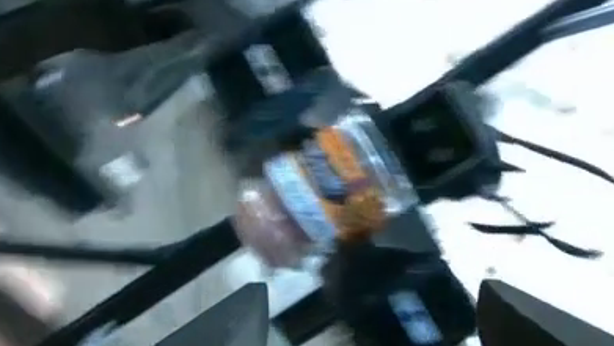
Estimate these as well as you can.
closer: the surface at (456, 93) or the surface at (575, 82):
surface at (456, 93)
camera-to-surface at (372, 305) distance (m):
0.235
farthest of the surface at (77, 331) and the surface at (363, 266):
surface at (77, 331)
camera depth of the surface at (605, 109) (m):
2.575
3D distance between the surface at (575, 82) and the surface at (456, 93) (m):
2.728
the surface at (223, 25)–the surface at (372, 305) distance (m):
0.295
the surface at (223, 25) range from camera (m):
0.441
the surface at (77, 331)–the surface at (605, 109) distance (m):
2.703
